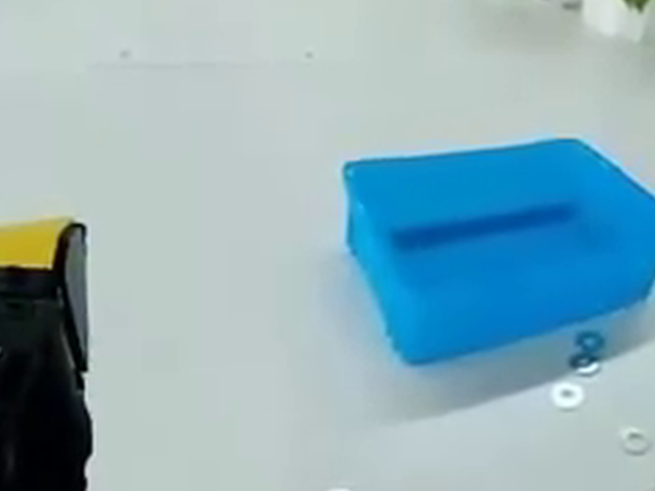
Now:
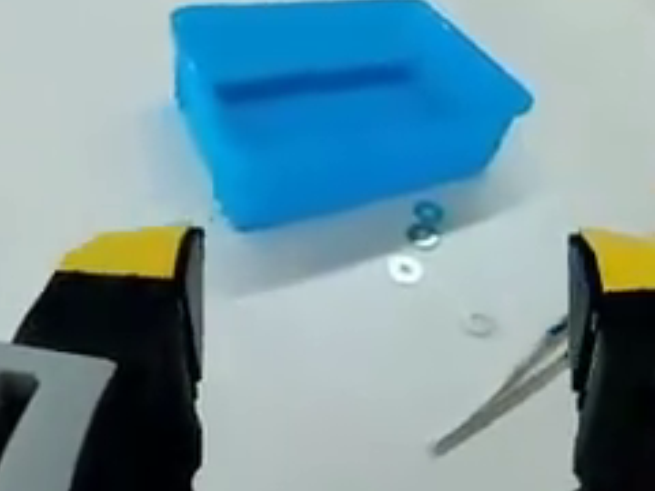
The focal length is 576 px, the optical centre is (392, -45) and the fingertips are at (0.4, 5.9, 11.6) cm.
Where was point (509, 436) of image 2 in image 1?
out of view
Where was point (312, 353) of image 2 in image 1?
[476, 472]
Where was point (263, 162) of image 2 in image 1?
[435, 303]
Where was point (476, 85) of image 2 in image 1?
[634, 219]
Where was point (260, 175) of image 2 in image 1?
[432, 315]
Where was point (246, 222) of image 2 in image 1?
[418, 356]
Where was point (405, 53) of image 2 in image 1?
[566, 193]
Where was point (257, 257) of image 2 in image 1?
[430, 388]
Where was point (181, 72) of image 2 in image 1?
[353, 222]
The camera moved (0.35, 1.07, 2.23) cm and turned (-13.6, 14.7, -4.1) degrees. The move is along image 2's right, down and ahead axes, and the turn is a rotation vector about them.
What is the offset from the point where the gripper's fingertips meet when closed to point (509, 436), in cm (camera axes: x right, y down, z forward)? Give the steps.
Match in image 1: out of view, so can't triangulate
Depth ≈ 16.2 cm
Right of the camera ≈ 4.5 cm
Down from the camera ≈ 18.7 cm
Offset = (right, down, depth) - fingertips = (4.5, 18.7, 16.2) - (0.4, 5.9, 11.6) = (4.1, 12.8, 4.6) cm
Between the fingers? no
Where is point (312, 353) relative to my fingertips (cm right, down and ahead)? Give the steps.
Match in image 1: (476, 472)
Lens distortion: too large to triangulate
Depth ≈ 18.6 cm
Right of the camera ≈ -3.2 cm
Down from the camera ≈ 15.7 cm
Offset = (right, down, depth) - fingertips = (-3.2, 15.7, 18.6) - (0.4, 5.9, 11.6) = (-3.6, 9.8, 7.0) cm
Between the fingers? no
